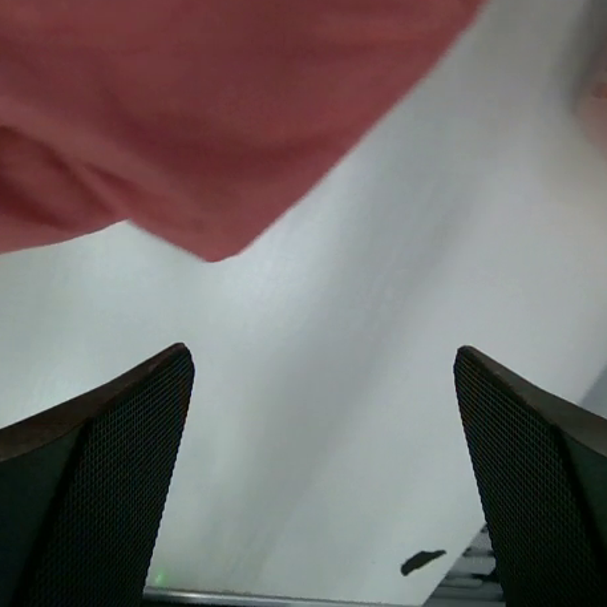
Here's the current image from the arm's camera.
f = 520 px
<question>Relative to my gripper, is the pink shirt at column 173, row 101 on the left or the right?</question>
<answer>left</answer>
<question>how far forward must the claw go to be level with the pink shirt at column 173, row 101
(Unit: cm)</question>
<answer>10.0</answer>
